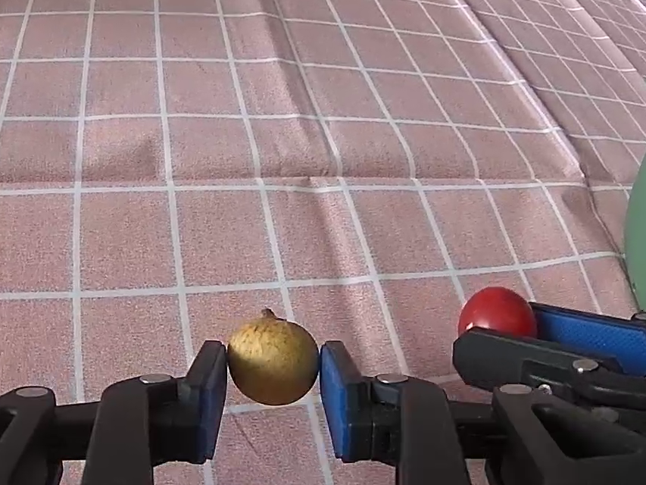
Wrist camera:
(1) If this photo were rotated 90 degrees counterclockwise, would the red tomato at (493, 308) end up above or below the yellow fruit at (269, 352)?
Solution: above
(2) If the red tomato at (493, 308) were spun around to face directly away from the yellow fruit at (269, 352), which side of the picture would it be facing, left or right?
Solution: right
